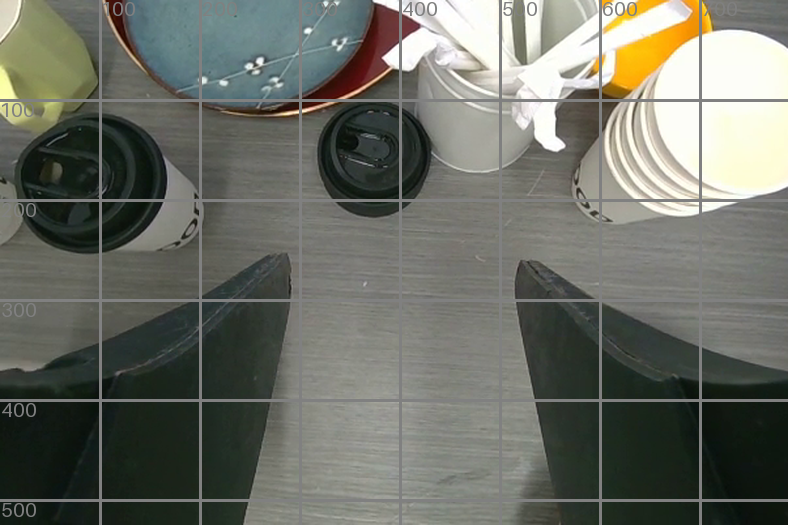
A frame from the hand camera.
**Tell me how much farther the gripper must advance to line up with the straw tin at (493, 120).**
about 16.4cm

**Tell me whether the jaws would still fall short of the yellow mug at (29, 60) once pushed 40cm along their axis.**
no

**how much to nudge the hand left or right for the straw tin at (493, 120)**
5.4cm to the right

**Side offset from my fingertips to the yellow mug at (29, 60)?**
26.4cm to the left

